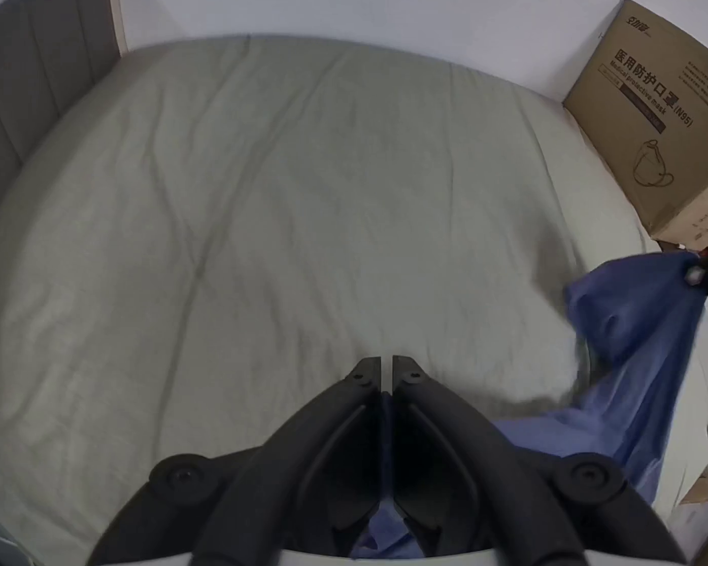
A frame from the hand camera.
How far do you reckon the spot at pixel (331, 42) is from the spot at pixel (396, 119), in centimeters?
39.2

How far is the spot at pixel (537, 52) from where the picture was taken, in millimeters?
564

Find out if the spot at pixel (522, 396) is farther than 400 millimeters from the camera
No

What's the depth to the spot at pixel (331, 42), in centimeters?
57.5

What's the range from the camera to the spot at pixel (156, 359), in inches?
9.6

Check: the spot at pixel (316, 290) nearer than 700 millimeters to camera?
Yes

